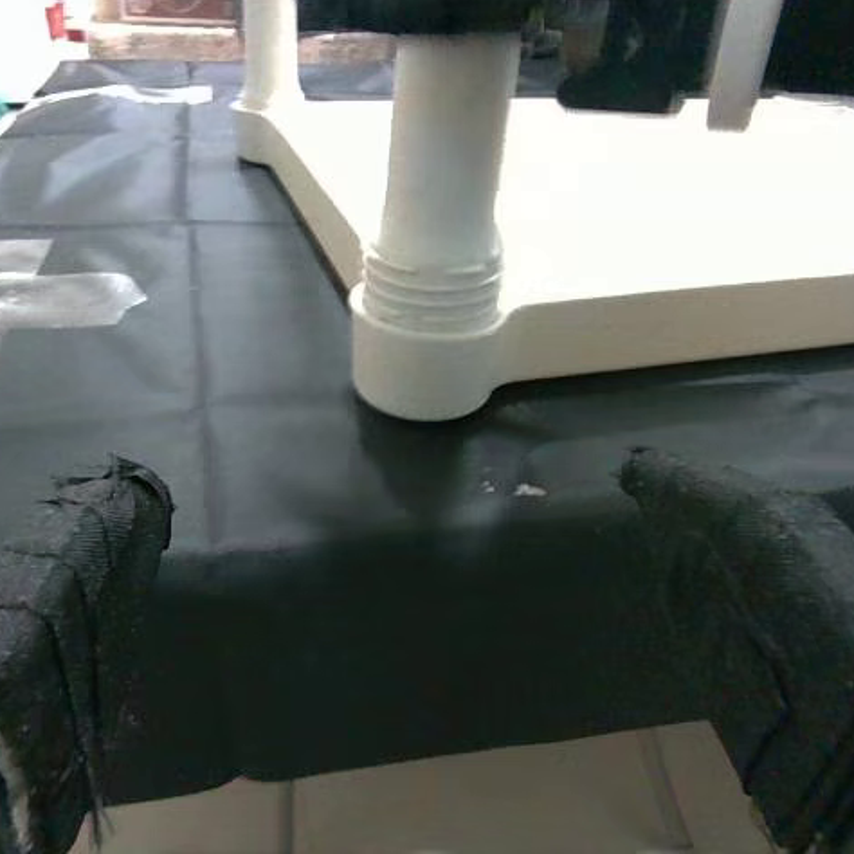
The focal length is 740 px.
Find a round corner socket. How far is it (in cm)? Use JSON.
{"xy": [413, 375], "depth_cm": 25.0}
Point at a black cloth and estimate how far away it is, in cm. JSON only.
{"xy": [386, 588], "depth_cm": 21.5}
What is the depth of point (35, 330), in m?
0.314
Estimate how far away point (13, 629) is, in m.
0.064
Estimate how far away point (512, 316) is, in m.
0.255
